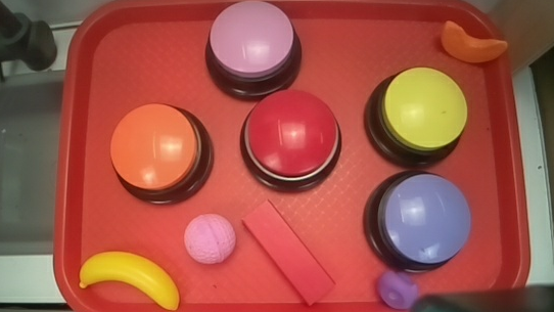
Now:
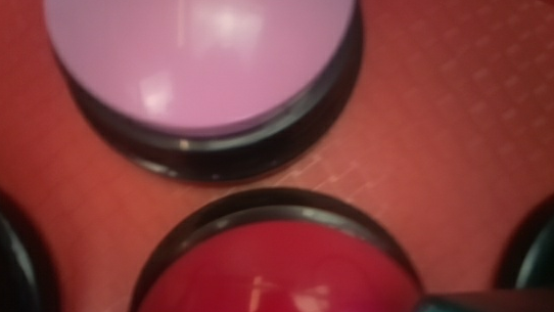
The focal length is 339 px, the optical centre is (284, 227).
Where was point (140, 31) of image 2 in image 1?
[235, 55]
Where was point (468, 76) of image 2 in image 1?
[338, 55]
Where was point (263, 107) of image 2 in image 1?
[270, 69]
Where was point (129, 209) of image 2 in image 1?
[229, 118]
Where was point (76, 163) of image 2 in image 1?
[208, 106]
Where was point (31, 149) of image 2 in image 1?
[190, 105]
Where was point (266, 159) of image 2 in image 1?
[273, 88]
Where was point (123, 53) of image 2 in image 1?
[231, 61]
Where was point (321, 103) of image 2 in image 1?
[286, 68]
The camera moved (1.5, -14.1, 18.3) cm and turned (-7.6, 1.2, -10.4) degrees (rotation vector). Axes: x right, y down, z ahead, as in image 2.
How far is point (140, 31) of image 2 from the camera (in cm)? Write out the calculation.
In image 1: (235, 55)
Lens distortion: too large to triangulate
Estimated depth ≈ 7.2 cm
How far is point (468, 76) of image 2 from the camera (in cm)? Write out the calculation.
In image 1: (338, 55)
Lens distortion: too large to triangulate
Estimated depth ≈ 10.9 cm
